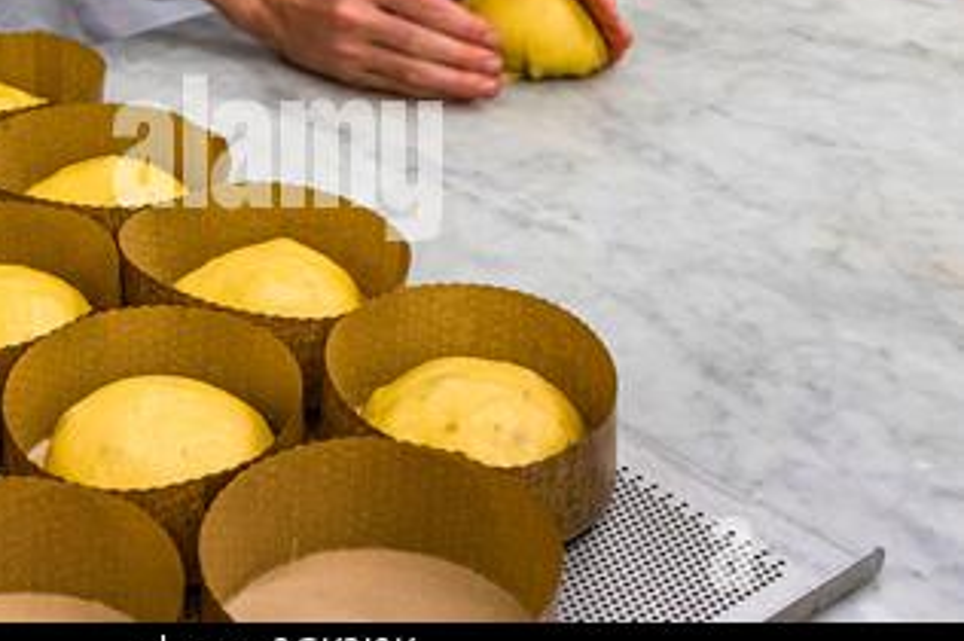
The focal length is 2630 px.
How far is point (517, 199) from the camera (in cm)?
179.9
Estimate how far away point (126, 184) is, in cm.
165.4
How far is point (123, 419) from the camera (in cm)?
140.0
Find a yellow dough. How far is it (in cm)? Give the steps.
Location: (154, 434)
Endpoints: (50, 447), (266, 422)
Span in the image = sqrt((266 - 50)^2 + (447 - 422)^2) = 217 px
Actual span ≈ 11.6 cm
Distance from the camera = focal length * actual span / span in the image = 2630 * 11.6 / 217 = 140.6 cm
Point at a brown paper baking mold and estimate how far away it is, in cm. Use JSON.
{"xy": [4, 554], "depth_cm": 130.9}
